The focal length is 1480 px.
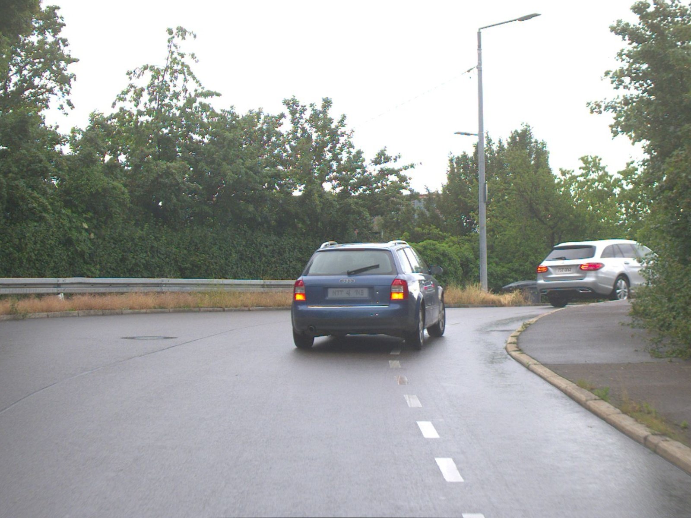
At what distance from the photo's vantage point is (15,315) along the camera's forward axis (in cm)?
2679

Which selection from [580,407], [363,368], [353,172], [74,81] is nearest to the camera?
[580,407]

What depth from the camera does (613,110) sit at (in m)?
21.0

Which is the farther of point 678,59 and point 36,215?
point 36,215

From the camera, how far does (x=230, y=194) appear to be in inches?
1610

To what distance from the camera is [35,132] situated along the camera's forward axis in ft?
112

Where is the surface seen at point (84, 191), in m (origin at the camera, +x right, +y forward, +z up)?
(-6.29, 35.58, 1.62)

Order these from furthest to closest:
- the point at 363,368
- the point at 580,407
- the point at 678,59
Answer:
the point at 678,59 → the point at 363,368 → the point at 580,407

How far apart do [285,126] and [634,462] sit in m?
32.4

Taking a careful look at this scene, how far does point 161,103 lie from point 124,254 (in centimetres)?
504

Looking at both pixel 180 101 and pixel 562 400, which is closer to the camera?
pixel 562 400

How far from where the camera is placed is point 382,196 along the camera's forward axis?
4364 cm

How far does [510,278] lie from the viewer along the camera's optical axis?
155 feet

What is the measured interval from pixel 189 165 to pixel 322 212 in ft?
20.4

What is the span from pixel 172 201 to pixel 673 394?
2690cm

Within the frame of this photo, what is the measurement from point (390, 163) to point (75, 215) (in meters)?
12.0

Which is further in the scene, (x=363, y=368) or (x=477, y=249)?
(x=477, y=249)

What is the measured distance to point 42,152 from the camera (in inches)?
1334

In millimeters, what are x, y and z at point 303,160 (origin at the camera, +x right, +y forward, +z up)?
(-1282, 44891, 2974)

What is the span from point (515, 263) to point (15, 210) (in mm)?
19669

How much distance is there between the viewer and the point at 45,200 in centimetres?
3250

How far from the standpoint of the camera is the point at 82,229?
3496cm

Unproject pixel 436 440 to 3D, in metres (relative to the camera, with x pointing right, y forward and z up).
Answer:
(0.68, 11.06, -1.35)
